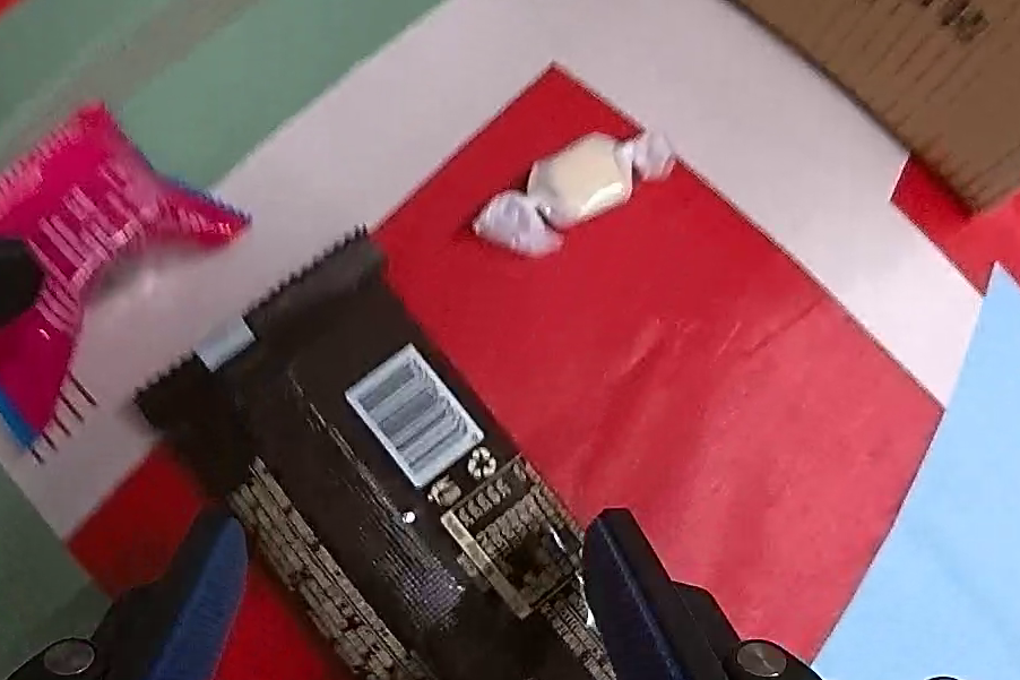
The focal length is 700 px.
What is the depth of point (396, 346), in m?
0.136
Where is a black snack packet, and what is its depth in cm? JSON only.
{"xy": [416, 551], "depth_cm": 12.4}
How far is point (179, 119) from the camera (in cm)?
16.8
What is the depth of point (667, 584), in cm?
9.2
